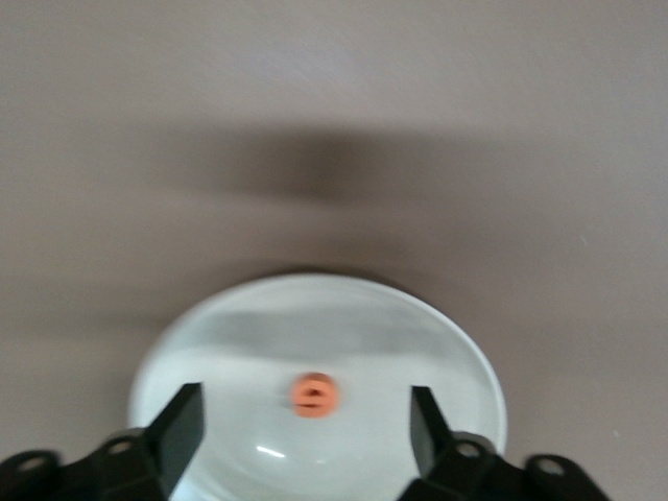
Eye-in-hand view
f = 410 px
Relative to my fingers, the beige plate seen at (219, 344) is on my left.
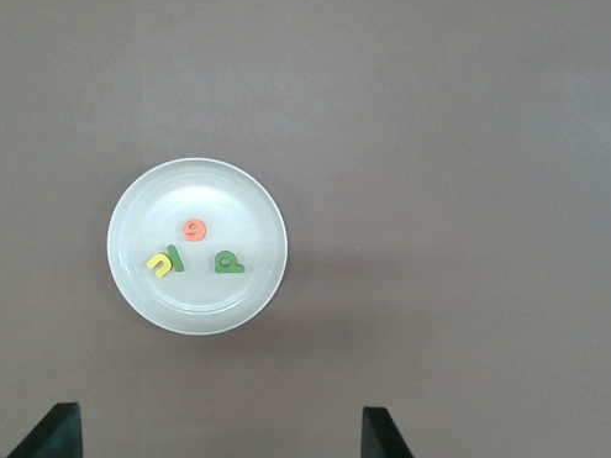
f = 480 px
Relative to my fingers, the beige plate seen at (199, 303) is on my left.
